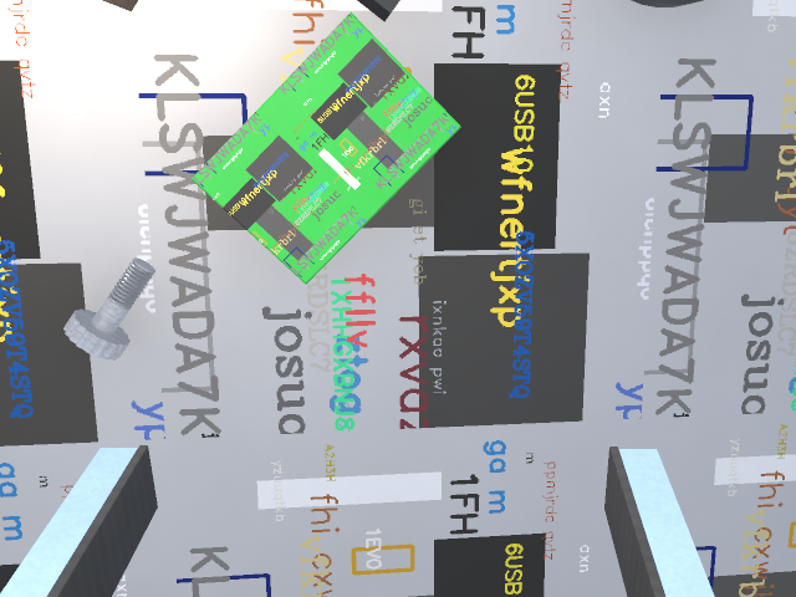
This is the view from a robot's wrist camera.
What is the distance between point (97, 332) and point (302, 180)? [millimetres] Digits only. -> 119
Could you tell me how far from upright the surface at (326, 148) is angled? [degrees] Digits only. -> 90
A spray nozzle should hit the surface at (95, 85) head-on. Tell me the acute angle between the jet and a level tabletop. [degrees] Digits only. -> 90
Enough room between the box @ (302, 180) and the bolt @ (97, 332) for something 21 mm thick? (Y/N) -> Y
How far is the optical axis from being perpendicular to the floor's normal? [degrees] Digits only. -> 76
